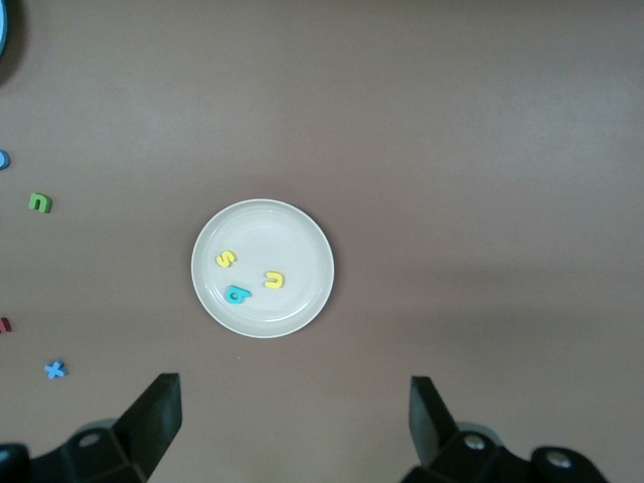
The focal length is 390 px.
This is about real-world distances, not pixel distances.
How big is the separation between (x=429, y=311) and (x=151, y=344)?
0.421 metres

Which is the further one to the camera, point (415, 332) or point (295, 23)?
point (415, 332)

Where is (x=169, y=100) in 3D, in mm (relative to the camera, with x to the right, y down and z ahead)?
(-211, -194, 526)

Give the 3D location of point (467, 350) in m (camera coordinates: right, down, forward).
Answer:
(0.216, 0.163, 0.588)

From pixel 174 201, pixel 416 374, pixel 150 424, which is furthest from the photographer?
pixel 416 374

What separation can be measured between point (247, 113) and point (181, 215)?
17.1 centimetres

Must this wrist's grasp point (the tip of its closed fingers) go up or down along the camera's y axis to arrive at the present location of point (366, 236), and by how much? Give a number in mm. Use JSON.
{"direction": "up", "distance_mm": 68}

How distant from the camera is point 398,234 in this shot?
0.558 meters

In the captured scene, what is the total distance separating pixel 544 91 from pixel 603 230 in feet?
0.715

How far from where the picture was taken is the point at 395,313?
0.578m

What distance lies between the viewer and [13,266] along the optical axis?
0.566 metres

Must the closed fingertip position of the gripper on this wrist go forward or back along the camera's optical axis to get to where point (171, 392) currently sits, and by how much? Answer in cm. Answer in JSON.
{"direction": "back", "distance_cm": 2.3}

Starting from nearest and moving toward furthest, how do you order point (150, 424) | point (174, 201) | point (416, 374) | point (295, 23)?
point (150, 424), point (295, 23), point (174, 201), point (416, 374)

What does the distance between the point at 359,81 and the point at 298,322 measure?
1.137ft

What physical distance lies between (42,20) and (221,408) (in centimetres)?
59.8

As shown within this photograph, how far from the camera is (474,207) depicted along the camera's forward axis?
1.809ft

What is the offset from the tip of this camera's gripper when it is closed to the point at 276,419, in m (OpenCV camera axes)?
(-0.065, 0.216, 0.444)

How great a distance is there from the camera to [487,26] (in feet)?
1.677

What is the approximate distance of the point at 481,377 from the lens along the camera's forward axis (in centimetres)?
59.5

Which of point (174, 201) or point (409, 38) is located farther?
point (174, 201)

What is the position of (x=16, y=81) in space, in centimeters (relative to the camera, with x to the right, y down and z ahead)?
(-41.7, -21.9, 52.3)

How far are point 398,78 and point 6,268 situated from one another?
62.4 centimetres

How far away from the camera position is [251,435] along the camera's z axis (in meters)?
0.613

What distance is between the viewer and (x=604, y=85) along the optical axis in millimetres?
524

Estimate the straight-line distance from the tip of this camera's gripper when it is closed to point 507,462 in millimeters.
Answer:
86

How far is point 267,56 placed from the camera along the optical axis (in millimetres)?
517
